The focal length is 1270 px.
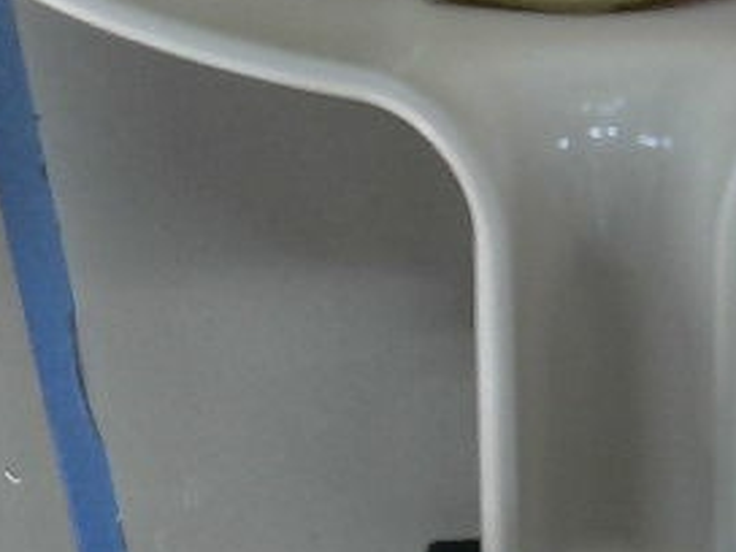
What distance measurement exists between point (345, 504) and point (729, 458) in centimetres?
11.5

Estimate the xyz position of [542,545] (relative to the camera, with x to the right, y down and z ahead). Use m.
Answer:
(0.020, 0.031, 0.145)

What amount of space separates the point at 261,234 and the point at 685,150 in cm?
10.0

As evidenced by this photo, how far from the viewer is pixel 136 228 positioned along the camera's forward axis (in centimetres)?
23.1

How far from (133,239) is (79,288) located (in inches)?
0.57

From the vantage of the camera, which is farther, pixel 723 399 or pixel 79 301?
pixel 79 301

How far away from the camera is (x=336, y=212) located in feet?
0.731

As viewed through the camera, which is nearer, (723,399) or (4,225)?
(723,399)

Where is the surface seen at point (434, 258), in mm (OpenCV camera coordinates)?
(12, -3, 222)

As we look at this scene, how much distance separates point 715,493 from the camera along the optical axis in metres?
0.137

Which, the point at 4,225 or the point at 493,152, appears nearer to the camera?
the point at 493,152

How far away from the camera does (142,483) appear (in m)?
0.247

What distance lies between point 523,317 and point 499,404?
0.011 meters

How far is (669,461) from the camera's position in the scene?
5.62 inches

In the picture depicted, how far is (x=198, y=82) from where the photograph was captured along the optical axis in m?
0.220

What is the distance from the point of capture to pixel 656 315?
0.145 m

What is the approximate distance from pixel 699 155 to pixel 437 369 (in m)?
0.096

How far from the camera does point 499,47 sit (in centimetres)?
15.6

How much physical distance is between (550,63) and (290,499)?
120 millimetres

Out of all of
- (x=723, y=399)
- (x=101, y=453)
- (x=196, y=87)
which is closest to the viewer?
(x=723, y=399)

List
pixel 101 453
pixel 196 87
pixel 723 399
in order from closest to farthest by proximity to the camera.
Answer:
pixel 723 399 < pixel 196 87 < pixel 101 453

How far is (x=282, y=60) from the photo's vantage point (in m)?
0.142

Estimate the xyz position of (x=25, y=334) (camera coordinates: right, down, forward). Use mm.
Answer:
(-62, 11, 241)
